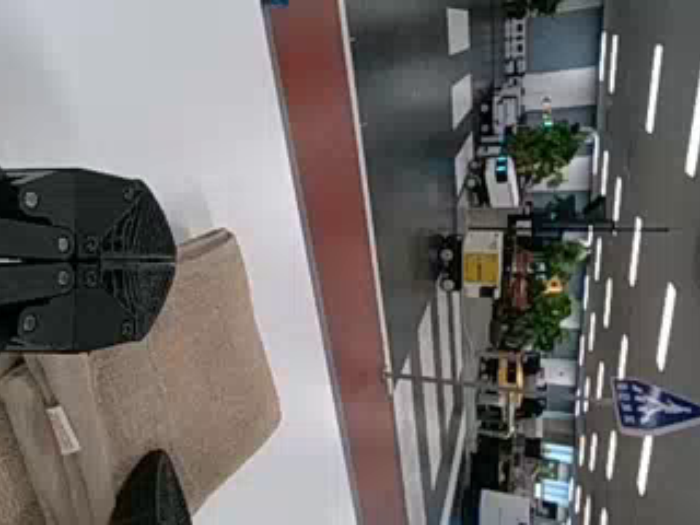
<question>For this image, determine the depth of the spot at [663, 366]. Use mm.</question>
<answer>6292</answer>
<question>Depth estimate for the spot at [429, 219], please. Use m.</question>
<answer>5.222</answer>
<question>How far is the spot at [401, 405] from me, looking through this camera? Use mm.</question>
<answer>4244</answer>
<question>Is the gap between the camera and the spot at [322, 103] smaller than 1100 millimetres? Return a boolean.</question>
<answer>false</answer>
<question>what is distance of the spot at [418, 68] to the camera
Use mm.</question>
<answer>4597</answer>
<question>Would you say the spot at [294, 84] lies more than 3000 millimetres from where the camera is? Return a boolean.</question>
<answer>false</answer>
